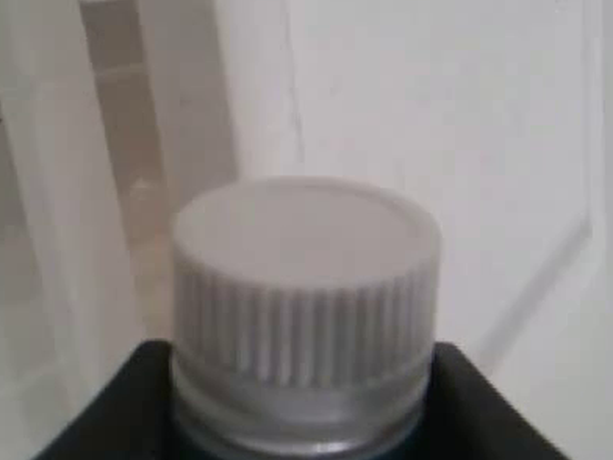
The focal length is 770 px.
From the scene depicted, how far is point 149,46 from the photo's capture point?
0.130m

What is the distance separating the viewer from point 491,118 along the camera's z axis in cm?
22.8

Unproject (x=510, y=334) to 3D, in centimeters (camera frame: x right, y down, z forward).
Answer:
(6.5, 3.3, 24.8)

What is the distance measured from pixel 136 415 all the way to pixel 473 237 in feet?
0.479

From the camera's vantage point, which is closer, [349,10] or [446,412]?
[446,412]

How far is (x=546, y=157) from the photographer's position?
10.49 inches

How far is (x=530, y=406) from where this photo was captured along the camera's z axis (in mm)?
375

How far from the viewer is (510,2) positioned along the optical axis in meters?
0.230

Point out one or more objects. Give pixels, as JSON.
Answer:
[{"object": "bottle", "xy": [305, 263]}]

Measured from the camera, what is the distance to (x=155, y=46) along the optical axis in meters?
0.129

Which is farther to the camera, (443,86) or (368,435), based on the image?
(443,86)

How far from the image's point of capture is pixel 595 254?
0.311m

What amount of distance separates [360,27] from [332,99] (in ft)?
0.065

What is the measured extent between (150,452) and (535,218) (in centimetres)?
19.2

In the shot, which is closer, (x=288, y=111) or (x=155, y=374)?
(x=155, y=374)

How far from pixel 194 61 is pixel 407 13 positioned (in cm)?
7.4

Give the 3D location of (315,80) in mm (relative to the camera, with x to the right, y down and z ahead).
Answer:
(2, -30, 151)

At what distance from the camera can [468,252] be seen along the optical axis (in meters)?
0.219
